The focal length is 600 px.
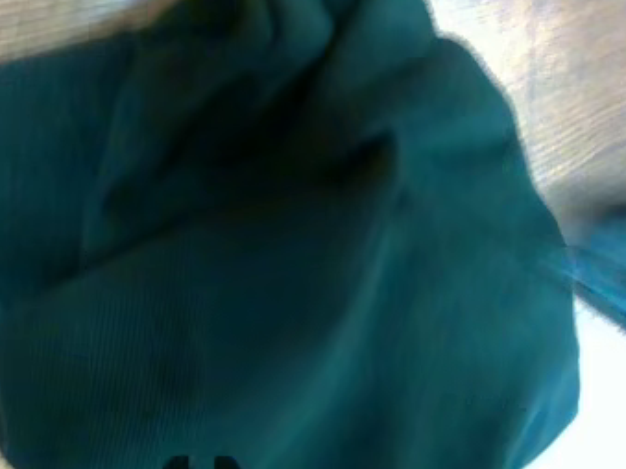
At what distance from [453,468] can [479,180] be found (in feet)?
0.368

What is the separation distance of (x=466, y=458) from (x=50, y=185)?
17.7cm

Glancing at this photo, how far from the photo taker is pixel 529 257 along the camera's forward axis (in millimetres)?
271

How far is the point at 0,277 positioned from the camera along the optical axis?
134 mm

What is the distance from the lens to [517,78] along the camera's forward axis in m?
0.285

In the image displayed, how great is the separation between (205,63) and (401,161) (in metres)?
0.078

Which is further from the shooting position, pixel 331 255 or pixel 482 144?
pixel 482 144

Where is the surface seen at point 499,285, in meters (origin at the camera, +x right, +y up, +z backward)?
(0.073, -0.021, -0.257)

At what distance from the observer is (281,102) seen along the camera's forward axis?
18.4 centimetres

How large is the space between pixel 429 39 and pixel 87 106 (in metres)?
0.133

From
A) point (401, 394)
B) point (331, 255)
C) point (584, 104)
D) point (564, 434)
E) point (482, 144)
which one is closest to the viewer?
point (331, 255)

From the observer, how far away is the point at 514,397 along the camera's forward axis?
0.247 m

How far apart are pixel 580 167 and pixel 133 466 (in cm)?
28.1

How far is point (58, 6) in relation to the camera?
142mm

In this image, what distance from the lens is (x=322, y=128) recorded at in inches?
7.51

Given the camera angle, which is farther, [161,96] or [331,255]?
[331,255]

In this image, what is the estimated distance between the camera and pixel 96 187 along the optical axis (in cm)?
14.9

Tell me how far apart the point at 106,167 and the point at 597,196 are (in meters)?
0.291

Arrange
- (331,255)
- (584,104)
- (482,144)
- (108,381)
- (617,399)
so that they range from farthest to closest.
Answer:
(617,399)
(584,104)
(482,144)
(331,255)
(108,381)

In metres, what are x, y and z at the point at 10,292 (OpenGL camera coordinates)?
(-0.073, -0.014, -0.135)

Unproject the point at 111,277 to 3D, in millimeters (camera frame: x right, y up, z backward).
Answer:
(-51, -11, -146)

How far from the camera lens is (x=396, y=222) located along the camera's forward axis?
0.219 meters

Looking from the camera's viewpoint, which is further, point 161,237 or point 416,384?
point 416,384
